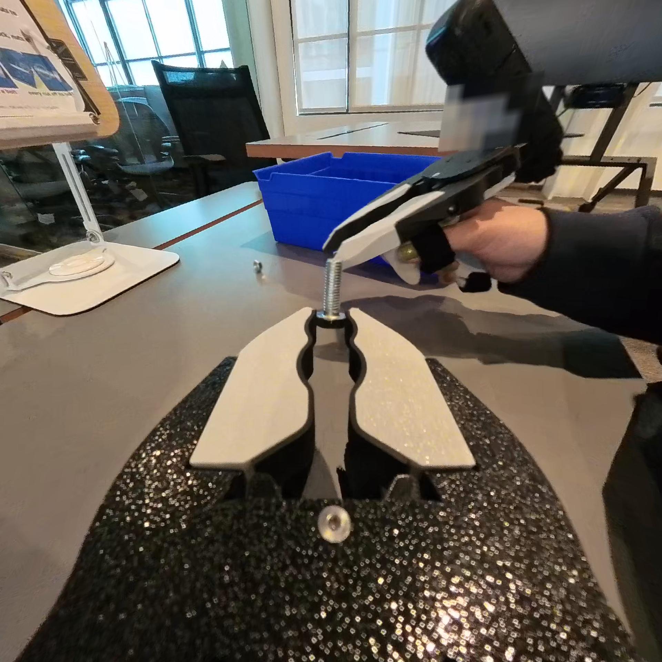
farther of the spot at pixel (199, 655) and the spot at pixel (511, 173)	The spot at pixel (511, 173).
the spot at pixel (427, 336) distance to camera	0.26m.
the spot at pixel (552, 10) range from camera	1.72m.
